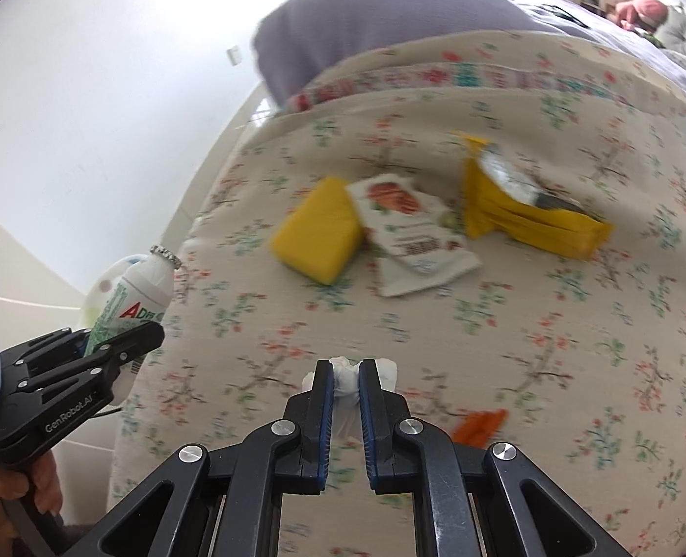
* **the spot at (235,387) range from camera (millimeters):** 214
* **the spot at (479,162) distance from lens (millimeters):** 169
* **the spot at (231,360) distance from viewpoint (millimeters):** 227
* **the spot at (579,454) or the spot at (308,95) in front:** spot at (579,454)
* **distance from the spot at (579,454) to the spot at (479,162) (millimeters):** 212
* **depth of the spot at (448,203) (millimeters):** 229
